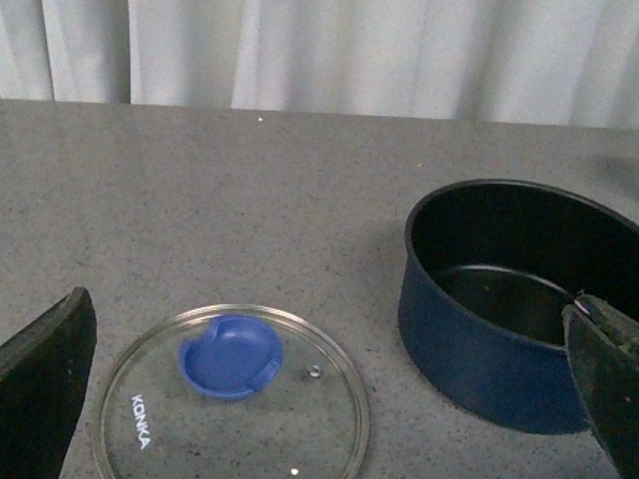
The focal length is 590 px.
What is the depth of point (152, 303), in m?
0.439
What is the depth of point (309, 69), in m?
0.730
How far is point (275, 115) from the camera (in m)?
0.736
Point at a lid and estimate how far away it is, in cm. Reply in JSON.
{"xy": [218, 438], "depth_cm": 34.1}
